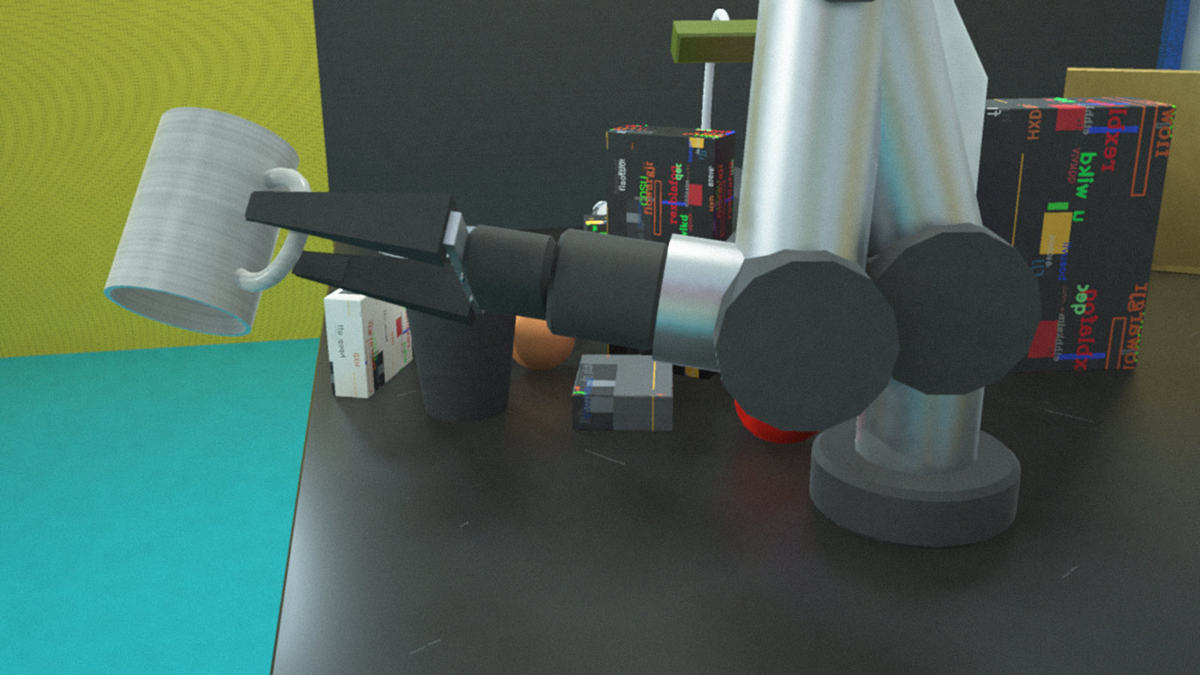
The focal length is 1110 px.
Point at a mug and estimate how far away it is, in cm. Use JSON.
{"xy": [205, 224], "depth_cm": 57.8}
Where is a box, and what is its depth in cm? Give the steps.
Pixel: (622, 394)
Endpoints: (573, 391), (672, 393)
Apparent span = √((672 − 573)² + (393 − 391)²) = 99 px
Physical span ≈ 6.8 cm
Distance from the camera = focal length × physical span ÷ apparent span = 1110 × 6.8 ÷ 99 = 76.2 cm
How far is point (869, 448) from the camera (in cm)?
62.9
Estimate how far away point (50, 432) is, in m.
2.801
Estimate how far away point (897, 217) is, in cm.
57.2
